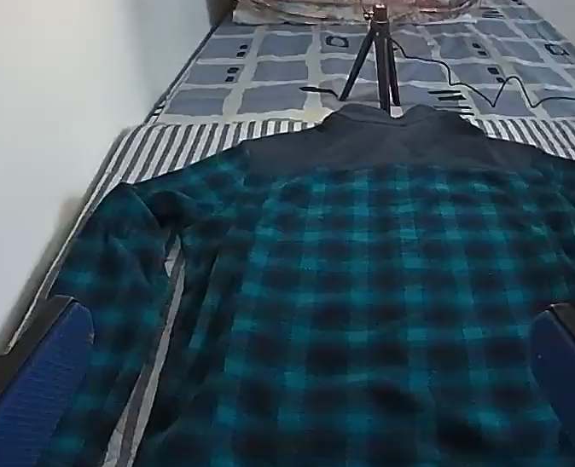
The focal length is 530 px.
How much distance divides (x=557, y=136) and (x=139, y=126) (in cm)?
76.0

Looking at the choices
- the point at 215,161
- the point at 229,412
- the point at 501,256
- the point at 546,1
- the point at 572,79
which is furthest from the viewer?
the point at 546,1

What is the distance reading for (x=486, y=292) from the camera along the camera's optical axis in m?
0.554

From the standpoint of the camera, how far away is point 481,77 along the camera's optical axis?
109.6 cm

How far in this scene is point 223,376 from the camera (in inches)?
18.69

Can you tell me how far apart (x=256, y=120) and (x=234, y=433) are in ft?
2.084

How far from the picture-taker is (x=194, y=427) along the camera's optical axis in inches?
16.93

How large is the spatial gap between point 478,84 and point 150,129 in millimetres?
697

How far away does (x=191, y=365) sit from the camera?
1.629 ft

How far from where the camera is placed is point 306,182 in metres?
0.742

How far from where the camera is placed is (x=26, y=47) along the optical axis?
1.820 ft

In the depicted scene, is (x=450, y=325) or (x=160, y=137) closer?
(x=450, y=325)

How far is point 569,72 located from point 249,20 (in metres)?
0.900

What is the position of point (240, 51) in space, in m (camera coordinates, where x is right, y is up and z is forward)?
(-0.123, 0.462, 1.284)

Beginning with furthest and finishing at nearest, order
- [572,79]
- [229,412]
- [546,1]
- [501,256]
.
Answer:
1. [546,1]
2. [572,79]
3. [501,256]
4. [229,412]

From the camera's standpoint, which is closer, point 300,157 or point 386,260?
point 386,260

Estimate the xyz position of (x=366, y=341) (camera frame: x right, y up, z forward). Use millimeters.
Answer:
(77, -108, 513)

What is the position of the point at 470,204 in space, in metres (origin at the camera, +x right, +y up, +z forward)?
(0.250, 0.036, 0.692)

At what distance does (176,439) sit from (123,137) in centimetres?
61.5

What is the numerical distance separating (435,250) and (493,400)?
225mm

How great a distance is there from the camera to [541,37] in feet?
4.469

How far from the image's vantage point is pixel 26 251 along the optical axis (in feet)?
1.988

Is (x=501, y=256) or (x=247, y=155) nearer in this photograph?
(x=501, y=256)
